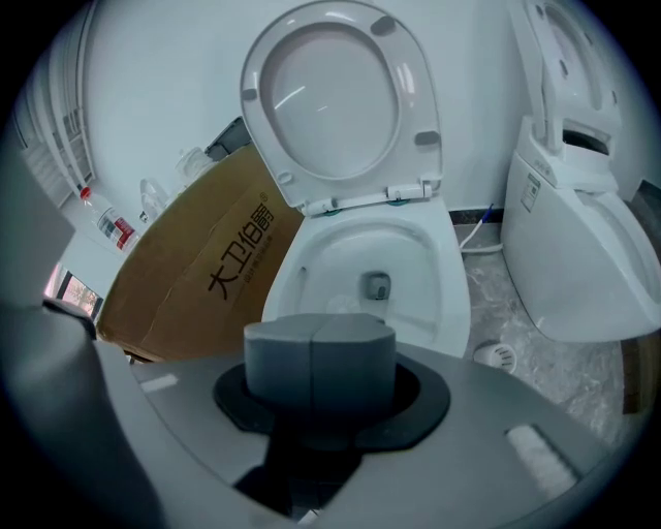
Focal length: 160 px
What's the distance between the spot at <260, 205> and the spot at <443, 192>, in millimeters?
Roughly 725 mm.

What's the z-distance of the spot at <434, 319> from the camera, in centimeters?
Roughly 19.1 cm.

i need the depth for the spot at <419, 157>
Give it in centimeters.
Roughly 22.0 cm.

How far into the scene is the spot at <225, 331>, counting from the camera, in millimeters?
Roughly 367 mm.

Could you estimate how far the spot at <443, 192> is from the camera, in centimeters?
Roughly 54.5 cm.

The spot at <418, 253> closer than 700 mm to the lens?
Yes.

